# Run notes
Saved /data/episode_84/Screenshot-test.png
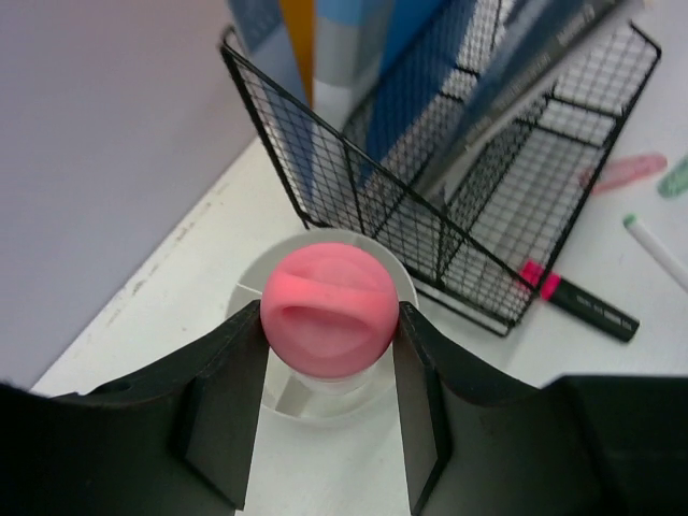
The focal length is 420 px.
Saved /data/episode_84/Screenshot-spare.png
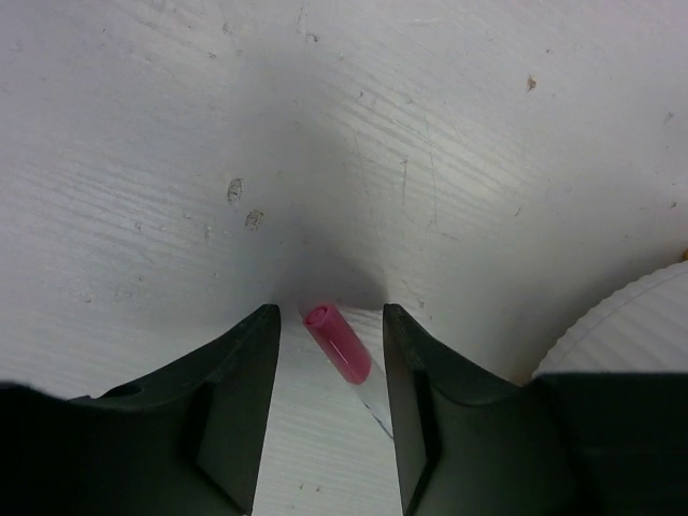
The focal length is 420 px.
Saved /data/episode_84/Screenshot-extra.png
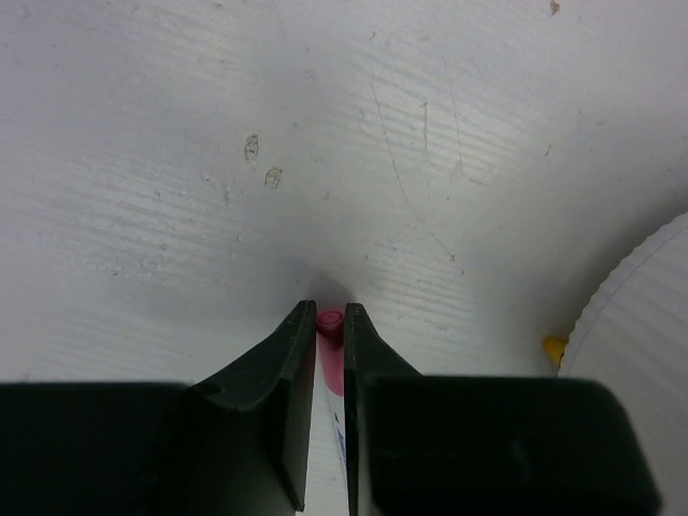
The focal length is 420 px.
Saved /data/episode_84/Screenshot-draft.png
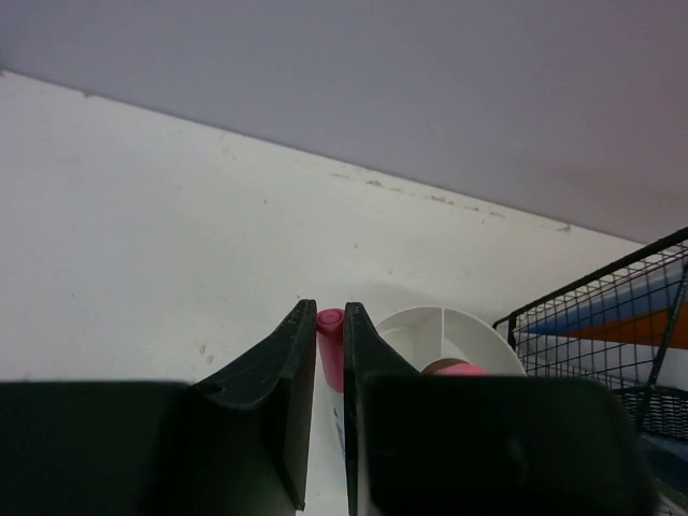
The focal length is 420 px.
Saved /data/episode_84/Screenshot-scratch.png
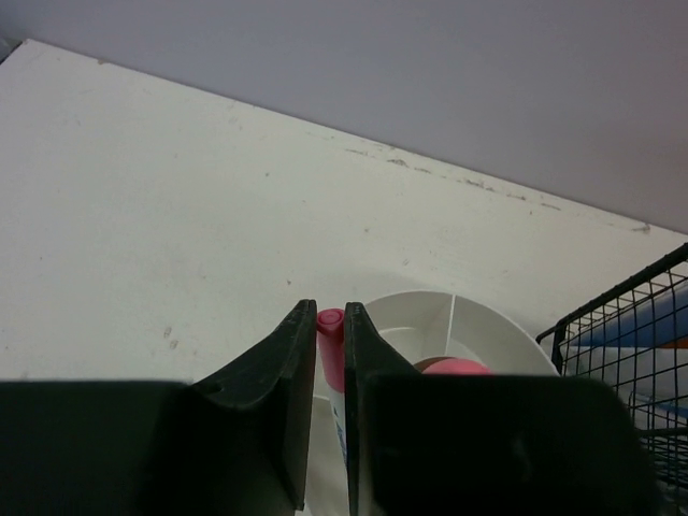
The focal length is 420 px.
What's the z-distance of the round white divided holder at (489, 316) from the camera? About 238 millimeters
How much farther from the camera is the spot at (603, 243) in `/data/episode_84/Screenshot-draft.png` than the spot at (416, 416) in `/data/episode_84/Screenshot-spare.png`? 408 millimeters
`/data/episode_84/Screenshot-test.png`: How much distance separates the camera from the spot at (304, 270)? About 133 millimeters
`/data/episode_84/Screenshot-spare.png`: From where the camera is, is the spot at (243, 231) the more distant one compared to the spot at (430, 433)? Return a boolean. True
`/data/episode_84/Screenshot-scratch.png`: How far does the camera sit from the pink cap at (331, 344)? About 150 millimeters
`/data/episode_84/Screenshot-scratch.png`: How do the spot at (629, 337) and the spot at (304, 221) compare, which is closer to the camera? The spot at (629, 337)
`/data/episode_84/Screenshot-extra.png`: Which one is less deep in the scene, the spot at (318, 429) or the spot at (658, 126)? The spot at (658, 126)
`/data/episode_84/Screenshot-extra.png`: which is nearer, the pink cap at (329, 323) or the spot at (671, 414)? The spot at (671, 414)
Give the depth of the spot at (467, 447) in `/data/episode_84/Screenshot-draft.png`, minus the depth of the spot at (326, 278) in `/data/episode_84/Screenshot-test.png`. -99 millimeters
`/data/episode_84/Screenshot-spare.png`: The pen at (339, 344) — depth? About 148 millimeters
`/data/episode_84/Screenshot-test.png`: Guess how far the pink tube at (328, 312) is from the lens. About 125 millimeters
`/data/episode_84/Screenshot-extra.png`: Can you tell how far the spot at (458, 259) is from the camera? About 149 millimeters
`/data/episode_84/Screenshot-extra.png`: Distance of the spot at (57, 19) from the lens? About 111 millimeters
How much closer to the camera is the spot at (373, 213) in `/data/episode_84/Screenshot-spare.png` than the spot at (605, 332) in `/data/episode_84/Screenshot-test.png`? 220 millimeters
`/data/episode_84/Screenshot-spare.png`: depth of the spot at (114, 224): About 130 millimeters
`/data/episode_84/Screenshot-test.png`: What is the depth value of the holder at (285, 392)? About 303 millimeters
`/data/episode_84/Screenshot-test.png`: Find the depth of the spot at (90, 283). About 425 millimeters
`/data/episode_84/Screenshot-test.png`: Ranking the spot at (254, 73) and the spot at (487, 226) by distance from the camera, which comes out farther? The spot at (487, 226)
